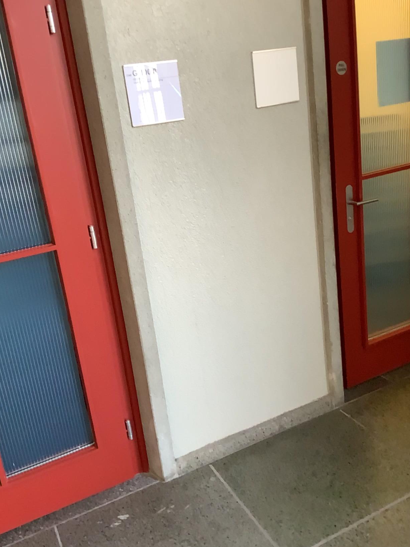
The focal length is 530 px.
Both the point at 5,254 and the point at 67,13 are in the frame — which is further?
the point at 5,254

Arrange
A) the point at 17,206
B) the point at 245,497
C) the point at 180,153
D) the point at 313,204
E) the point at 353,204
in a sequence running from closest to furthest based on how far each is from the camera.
1. the point at 17,206
2. the point at 180,153
3. the point at 245,497
4. the point at 313,204
5. the point at 353,204

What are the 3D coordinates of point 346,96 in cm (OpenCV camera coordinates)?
(65, -82, 244)

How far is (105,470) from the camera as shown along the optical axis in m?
2.32

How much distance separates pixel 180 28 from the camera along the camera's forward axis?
194cm

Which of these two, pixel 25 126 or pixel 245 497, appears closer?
pixel 25 126

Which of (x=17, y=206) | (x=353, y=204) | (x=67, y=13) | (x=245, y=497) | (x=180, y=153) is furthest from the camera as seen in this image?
(x=353, y=204)

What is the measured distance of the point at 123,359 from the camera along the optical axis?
2267mm

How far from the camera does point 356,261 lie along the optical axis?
2.68 m

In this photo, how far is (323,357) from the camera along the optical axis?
2658mm

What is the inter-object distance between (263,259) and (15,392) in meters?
1.15

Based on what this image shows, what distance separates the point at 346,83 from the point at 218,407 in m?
1.59

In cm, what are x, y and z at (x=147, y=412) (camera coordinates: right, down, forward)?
(-24, 59, 228)

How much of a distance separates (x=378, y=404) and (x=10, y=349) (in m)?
1.76

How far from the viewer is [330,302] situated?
2579 mm

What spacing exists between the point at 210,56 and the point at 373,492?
5.95 feet

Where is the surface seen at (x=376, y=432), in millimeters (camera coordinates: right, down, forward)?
(779, 723, 2469)

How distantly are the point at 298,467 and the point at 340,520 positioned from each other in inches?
12.7

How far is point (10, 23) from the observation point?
1.74m

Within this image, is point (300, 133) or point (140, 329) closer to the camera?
point (140, 329)

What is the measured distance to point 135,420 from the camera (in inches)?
92.6

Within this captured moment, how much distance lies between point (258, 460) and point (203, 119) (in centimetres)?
149

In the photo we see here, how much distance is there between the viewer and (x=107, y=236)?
2.06 m
